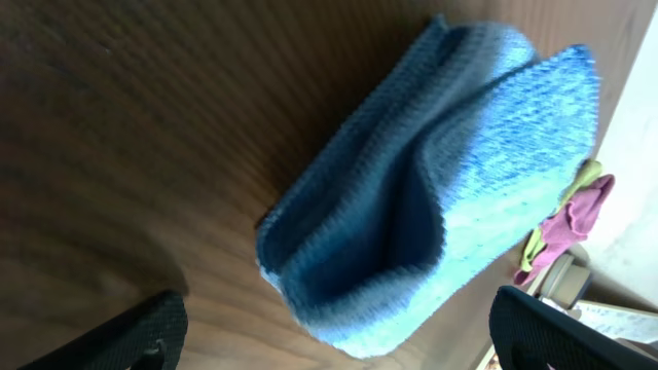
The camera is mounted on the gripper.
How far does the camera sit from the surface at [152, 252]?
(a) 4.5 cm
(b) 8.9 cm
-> (b)
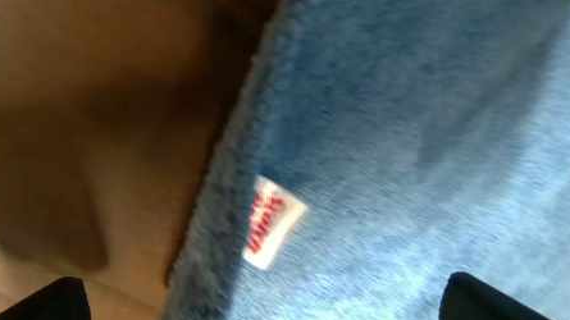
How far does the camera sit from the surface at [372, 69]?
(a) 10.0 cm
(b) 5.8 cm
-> (a)
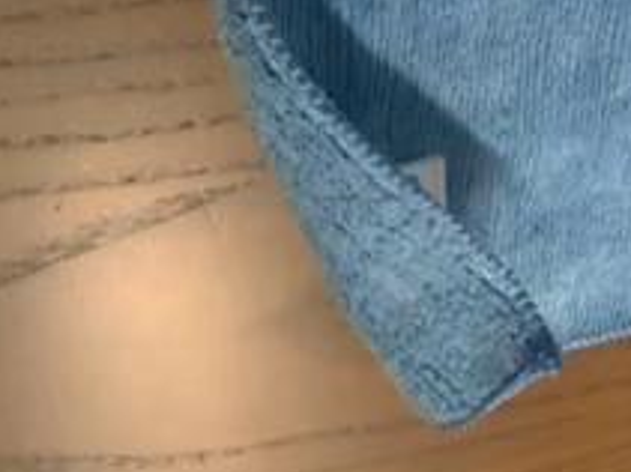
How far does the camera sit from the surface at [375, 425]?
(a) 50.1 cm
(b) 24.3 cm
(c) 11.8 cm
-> (b)
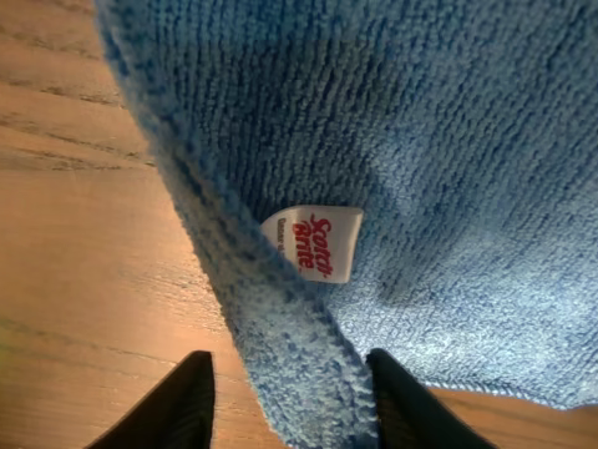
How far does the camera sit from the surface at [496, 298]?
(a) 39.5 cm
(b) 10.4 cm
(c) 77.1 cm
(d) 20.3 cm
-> (b)
